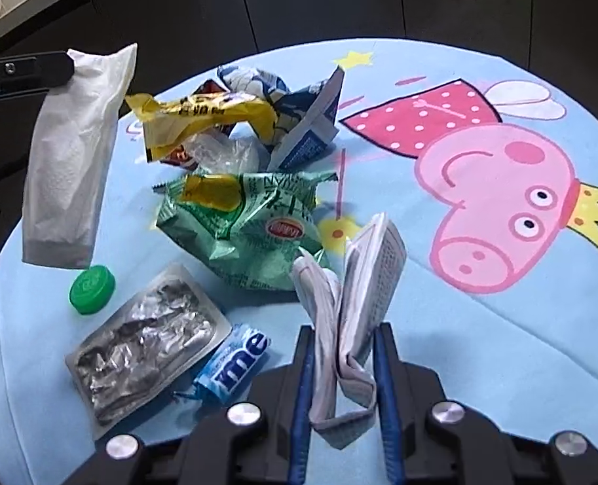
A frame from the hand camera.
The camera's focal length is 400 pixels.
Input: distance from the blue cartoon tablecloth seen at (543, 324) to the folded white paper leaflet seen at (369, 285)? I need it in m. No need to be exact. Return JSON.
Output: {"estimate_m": 0.10}
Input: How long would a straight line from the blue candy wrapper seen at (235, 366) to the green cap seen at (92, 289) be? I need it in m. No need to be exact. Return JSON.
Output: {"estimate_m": 0.13}
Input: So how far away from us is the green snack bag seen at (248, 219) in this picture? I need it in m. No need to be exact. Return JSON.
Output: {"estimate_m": 0.20}
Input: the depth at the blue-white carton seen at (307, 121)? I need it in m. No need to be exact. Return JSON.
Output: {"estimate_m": 0.27}
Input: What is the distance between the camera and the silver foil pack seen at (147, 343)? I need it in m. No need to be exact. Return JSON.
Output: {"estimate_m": 0.20}
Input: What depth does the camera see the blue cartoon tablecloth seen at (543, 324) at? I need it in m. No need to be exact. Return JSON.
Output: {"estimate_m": 0.16}
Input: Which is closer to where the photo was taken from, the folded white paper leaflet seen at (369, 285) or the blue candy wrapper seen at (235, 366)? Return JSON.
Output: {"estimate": "folded white paper leaflet"}
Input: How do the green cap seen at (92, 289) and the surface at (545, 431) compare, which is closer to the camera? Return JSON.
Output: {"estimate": "surface at (545, 431)"}
